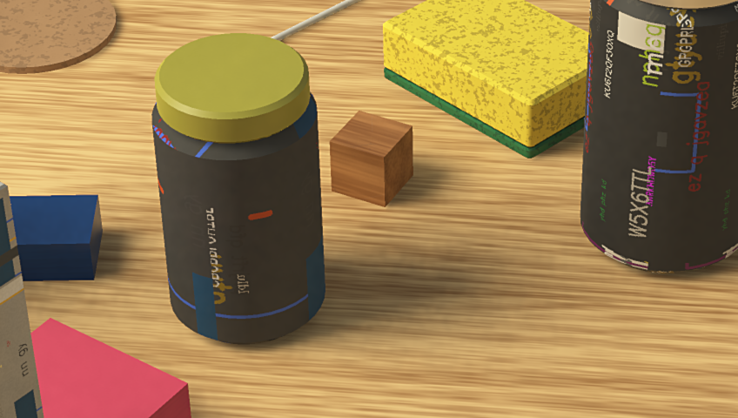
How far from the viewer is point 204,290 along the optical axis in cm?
88.1

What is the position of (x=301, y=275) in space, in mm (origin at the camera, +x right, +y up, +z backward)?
(-29, -28, -886)

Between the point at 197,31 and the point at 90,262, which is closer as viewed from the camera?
the point at 90,262

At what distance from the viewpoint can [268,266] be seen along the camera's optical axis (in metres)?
0.871

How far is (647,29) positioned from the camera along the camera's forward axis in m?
0.856

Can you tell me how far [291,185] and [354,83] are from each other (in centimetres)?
21.7

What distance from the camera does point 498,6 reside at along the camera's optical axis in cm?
105.6

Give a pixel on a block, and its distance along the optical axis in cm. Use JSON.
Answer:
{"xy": [372, 158], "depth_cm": 96.5}

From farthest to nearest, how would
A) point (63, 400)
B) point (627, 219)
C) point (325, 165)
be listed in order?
point (325, 165)
point (627, 219)
point (63, 400)

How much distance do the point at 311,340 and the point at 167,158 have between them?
109mm

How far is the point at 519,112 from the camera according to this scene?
3.264 ft

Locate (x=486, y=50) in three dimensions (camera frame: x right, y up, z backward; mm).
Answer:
(57, 78, -1024)

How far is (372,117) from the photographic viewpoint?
3.241ft

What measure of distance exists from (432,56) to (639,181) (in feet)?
0.539

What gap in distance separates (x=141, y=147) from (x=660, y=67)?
0.926ft

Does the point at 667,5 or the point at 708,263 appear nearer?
the point at 667,5

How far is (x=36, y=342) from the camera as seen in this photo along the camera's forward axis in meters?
0.857

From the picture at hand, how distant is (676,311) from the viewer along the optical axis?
913 millimetres
